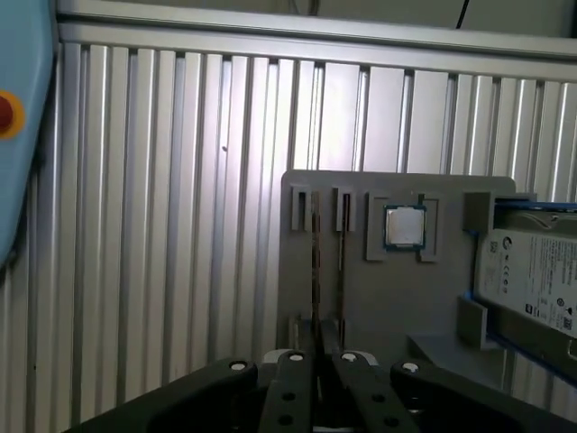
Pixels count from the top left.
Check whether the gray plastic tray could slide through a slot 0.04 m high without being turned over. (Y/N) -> Y.
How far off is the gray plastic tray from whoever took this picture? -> 0.312 m or so.
